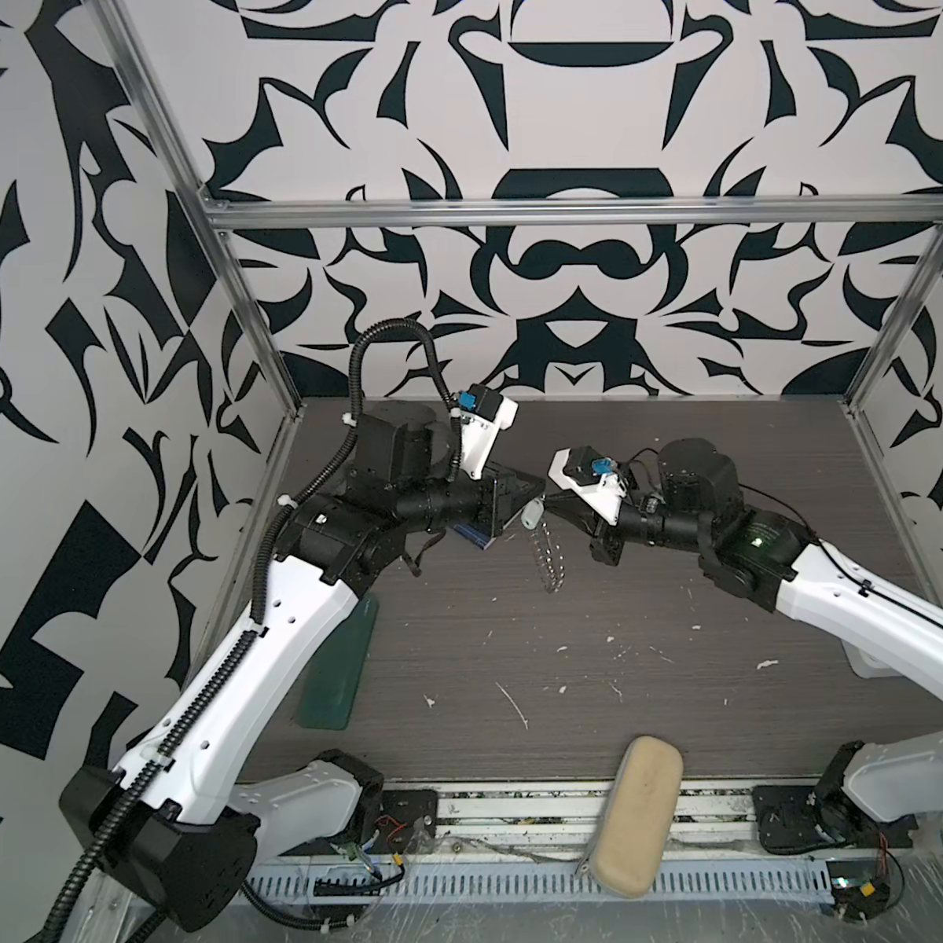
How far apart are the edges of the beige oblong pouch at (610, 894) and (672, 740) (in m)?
0.19
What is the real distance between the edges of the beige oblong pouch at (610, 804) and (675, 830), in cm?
8.8
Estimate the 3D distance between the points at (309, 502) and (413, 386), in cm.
76.9
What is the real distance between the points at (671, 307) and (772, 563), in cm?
70.0
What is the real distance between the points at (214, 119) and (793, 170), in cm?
85.8
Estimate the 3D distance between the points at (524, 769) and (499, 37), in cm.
96.8
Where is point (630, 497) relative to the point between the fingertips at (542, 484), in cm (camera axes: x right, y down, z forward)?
9.3, 1.2, -5.4
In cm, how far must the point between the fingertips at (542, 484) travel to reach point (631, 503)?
11.2
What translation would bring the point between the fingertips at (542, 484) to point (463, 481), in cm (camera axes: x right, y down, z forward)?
-7.8, -0.7, -8.9
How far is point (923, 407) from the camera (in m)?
1.07
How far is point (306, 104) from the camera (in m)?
0.84
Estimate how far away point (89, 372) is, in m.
0.73
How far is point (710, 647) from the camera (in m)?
0.90
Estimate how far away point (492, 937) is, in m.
0.68
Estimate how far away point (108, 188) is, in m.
0.76
